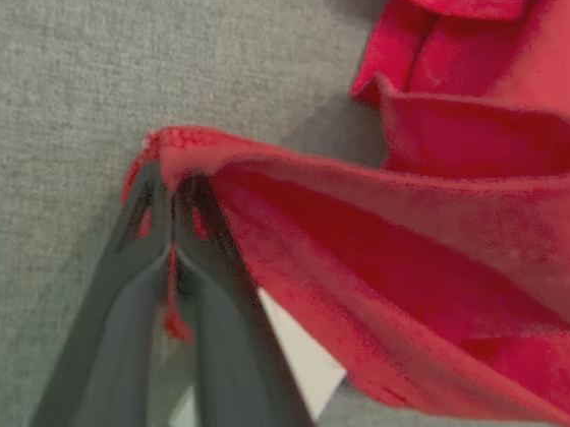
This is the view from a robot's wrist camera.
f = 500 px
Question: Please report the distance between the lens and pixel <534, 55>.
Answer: Roughly 0.127 m from the viewpoint.

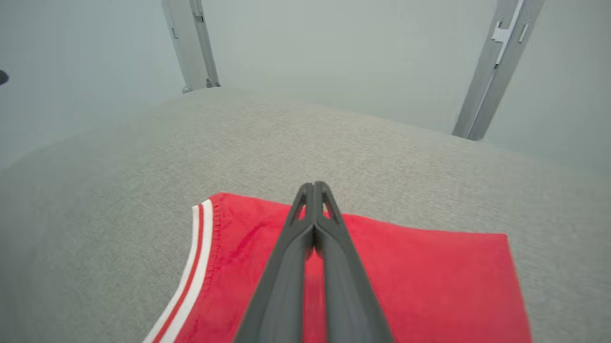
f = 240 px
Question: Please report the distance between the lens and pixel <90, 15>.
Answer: Roughly 0.664 m from the viewpoint.

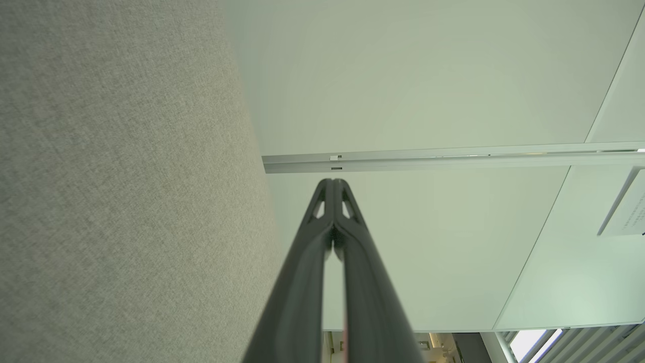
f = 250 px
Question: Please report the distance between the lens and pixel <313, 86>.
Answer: Roughly 0.658 m from the viewpoint.

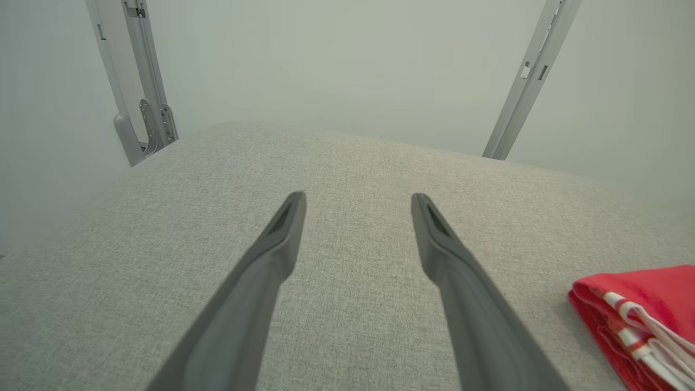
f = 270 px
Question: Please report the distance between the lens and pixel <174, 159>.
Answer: Roughly 0.348 m from the viewpoint.

